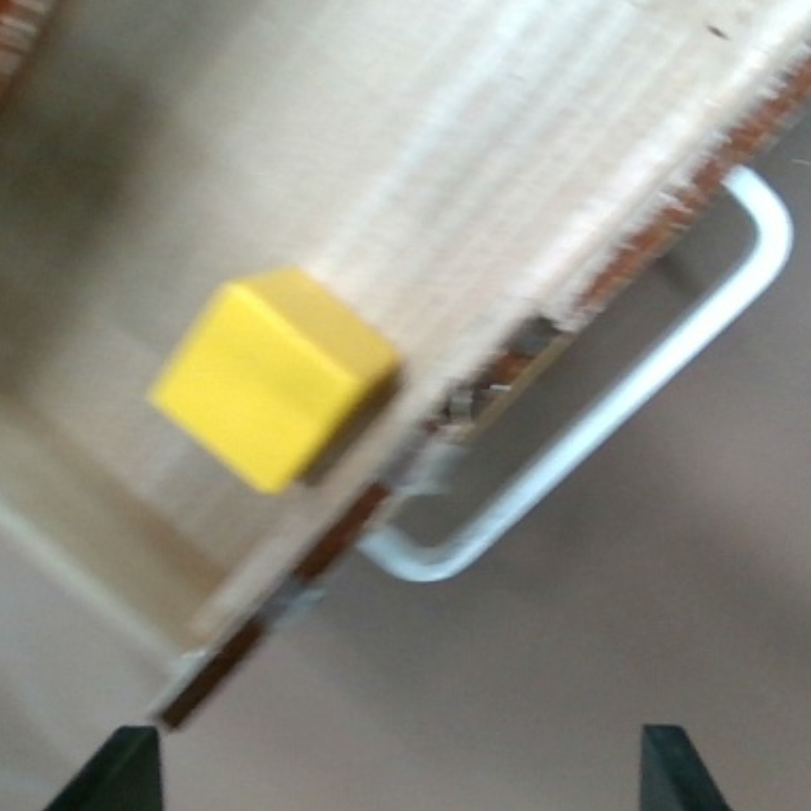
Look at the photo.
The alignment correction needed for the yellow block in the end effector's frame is 0.04 meters to the left and 0.07 meters up.
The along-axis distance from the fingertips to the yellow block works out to 0.09 meters.
